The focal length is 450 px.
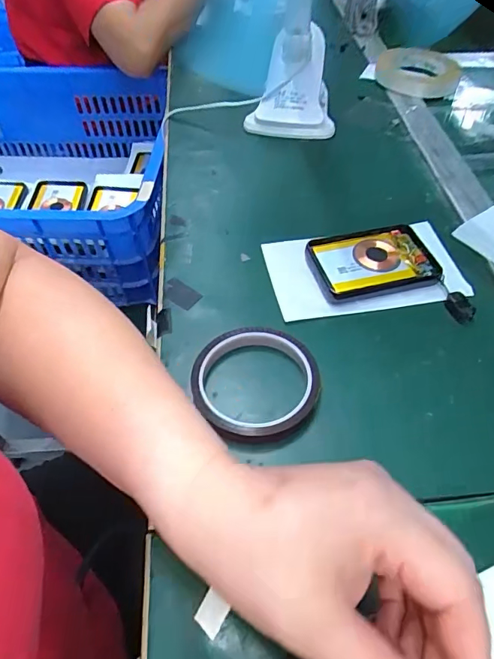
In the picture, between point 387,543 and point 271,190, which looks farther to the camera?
point 271,190

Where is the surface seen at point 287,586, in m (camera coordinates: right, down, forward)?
(0.015, 0.092, 0.162)

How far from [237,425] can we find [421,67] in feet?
2.002

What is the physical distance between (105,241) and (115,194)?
126mm

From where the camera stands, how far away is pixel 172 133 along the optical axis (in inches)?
22.88

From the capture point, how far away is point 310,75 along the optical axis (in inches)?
20.98

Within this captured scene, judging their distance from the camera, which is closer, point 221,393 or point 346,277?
point 221,393

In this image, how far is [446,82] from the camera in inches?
24.03

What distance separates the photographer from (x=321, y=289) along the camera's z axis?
394 mm

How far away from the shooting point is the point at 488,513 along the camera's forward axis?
278 millimetres

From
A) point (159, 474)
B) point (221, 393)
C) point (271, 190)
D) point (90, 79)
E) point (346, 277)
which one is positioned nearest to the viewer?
point (159, 474)

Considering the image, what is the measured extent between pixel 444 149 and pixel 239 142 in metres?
0.245

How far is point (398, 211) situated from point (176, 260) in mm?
229

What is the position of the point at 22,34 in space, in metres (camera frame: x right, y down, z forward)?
(-0.441, -0.580, 0.887)

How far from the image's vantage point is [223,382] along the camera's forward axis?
34.2 centimetres

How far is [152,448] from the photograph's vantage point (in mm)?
218

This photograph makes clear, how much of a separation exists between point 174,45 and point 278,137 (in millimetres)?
290

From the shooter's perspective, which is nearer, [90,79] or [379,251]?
[379,251]

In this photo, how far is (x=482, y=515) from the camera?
277 mm

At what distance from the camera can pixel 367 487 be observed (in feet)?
0.566

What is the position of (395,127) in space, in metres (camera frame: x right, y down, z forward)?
(0.186, -0.253, 0.566)

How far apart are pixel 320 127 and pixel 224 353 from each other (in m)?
0.346

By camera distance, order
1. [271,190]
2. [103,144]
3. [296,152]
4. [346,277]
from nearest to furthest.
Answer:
[346,277]
[271,190]
[296,152]
[103,144]
